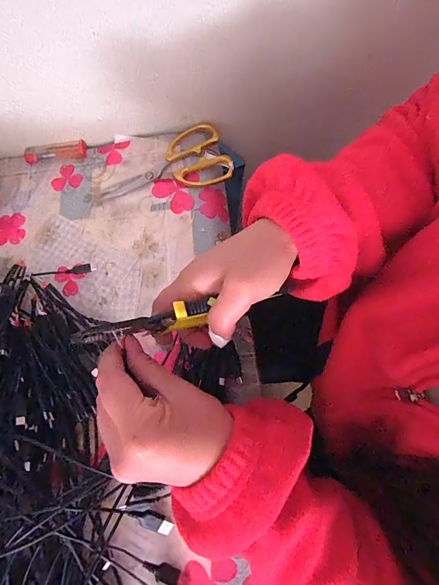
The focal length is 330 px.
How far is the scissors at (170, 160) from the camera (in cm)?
44.1
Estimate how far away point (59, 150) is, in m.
0.456
